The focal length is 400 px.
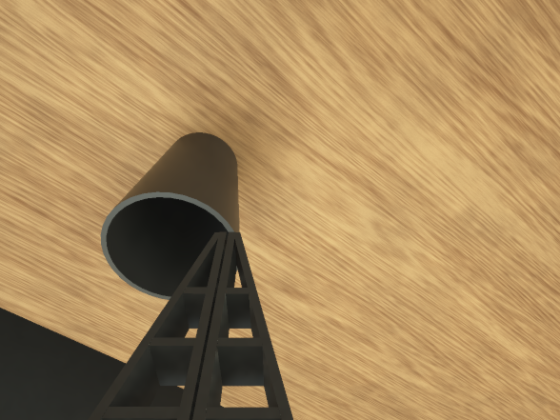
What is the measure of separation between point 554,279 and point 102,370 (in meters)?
0.670

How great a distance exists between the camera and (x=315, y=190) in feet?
1.057

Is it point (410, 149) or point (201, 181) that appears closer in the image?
point (201, 181)

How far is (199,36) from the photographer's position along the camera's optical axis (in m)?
0.260

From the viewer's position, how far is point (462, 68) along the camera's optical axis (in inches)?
10.65

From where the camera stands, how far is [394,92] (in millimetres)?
280

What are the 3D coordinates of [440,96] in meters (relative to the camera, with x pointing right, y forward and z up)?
(0.112, 0.281, 0.079)

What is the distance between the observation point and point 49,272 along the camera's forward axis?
14.65 inches

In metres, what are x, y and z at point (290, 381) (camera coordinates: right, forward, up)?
(0.012, 0.462, -0.199)

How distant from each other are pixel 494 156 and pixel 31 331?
702mm

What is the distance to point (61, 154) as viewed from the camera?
306 mm

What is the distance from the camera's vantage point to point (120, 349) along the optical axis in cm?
43.2

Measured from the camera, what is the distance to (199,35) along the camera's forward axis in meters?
0.260

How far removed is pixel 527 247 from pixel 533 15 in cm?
19.3

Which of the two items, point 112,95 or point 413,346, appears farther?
point 413,346

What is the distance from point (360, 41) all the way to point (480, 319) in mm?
302

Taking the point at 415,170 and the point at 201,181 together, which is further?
the point at 415,170
